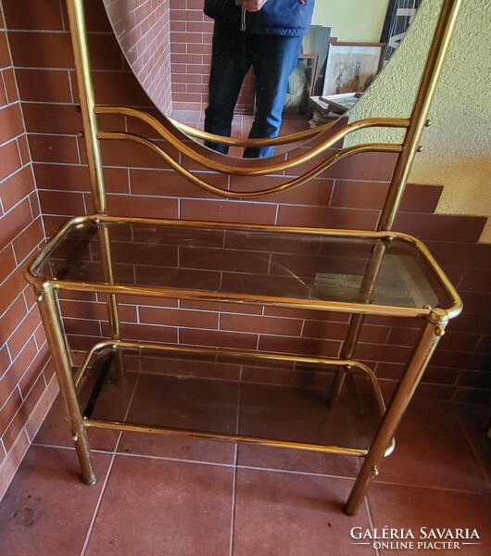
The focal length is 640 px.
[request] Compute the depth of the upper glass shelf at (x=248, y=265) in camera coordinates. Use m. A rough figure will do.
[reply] 1.30 m.
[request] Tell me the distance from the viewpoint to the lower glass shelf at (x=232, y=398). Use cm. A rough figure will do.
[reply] 160 cm.
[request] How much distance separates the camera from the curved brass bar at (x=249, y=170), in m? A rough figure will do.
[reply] 1.26 m.
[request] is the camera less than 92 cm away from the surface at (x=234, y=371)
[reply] Nope.
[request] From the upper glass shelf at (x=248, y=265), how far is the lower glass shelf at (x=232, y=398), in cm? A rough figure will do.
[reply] 44 cm.
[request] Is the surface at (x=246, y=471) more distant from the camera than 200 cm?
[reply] Nope.
